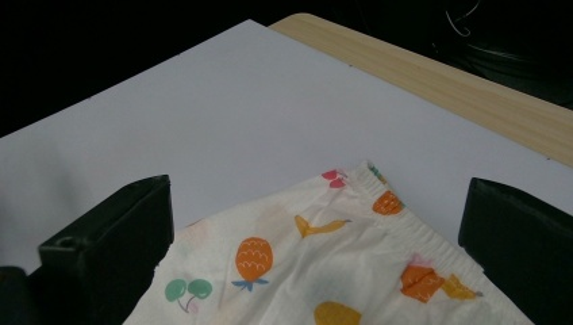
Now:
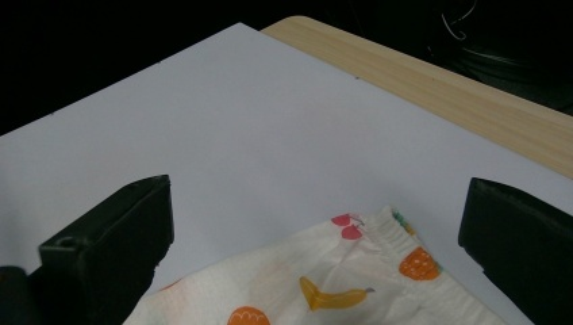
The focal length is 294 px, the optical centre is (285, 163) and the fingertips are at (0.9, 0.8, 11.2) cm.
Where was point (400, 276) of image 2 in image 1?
[373, 213]
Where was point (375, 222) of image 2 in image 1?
[355, 174]
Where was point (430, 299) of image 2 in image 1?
[394, 228]
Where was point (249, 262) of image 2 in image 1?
[255, 206]
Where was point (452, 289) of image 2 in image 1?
[410, 219]
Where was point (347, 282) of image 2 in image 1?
[332, 218]
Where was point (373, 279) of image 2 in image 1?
[352, 216]
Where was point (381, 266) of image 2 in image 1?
[359, 206]
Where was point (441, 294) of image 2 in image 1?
[402, 223]
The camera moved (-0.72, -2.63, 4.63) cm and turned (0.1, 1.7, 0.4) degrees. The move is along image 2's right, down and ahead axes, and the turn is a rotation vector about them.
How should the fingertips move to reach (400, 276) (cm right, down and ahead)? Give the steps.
In image 1: (373, 213)
Lens distortion: small
With the camera's turn undone = (373, 213) rotated by (-0.1, -1.7, -0.4) degrees = (364, 213)
Parallax in y = 213 - 276 = -63 px
Pixels from centre = 213 - 163 = 50 px
Depth = (focal length · move down - pixels from centre · move ahead) / parallax = (294 · (-2.63) - 50 · 4.63) / (-63) = (-773.22 - 231.5) / (-63) = -1004.72 / (-63) = 15.9 cm
Right of the camera = (x - centre x) · depth / focal length = (400 - 285) · 15.9 / 294 = 6.2 cm
Down from the camera = (y - centre y) · depth / focal length = (276 - 163) · 15.9 / 294 = 6.1 cm
Offset = (right, down, depth) - fingertips = (6.2, 6.1, 15.9) - (0.9, 0.8, 11.2) = (5.3, 5.3, 4.7) cm
Would the fingertips close on that exact spot? no
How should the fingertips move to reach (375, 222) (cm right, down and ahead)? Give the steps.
In image 1: (355, 174)
Lens distortion: small
With the camera's turn undone = (355, 174) rotated by (-0.1, -1.7, -0.4) degrees = (346, 174)
Parallax in y = 174 - 222 = -48 px
Pixels from centre = 174 - 163 = 11 px
Depth = (focal length · move down - pixels from centre · move ahead) / parallax = (294 · (-2.63) - 11 · 4.63) / (-48) = (-773.22 - 50.93) / (-48) = -824.15 / (-48) = 17.2 cm
Right of the camera = (x - centre x) · depth / focal length = (375 - 285) · 17.2 / 294 = 5.3 cm
Down from the camera = (y - centre y) · depth / focal length = (222 - 163) · 17.2 / 294 = 3.5 cm
Offset = (right, down, depth) - fingertips = (5.3, 3.5, 17.2) - (0.9, 0.8, 11.2) = (4.4, 2.7, 6.0) cm
Would the fingertips close on that exact spot? no
